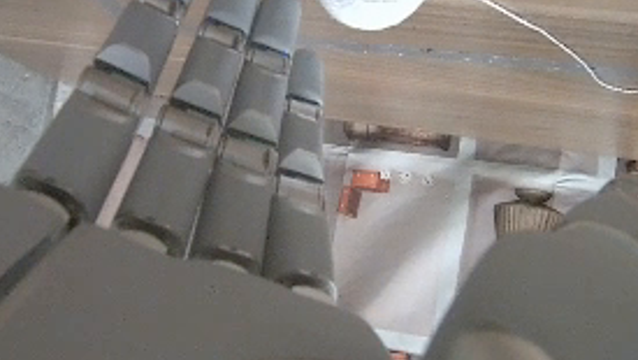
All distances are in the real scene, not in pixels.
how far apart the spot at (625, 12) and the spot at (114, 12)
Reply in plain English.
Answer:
The distance separating the spot at (625, 12) and the spot at (114, 12) is roughly 32.6 centimeters.
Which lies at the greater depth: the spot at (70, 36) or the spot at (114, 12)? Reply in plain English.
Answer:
Given the spot at (70, 36) and the spot at (114, 12), the farther one from the lens is the spot at (70, 36).
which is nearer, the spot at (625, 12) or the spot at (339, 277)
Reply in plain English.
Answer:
Comparing the spot at (625, 12) and the spot at (339, 277), the smaller distance from the camera belongs to the spot at (625, 12).
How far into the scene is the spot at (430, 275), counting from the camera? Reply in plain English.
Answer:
Along the camera's viewing axis, the spot at (430, 275) is 63.0 centimeters out.
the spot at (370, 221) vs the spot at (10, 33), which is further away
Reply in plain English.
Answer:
For the spot at (370, 221) versus the spot at (10, 33), the deeper object is the spot at (370, 221).
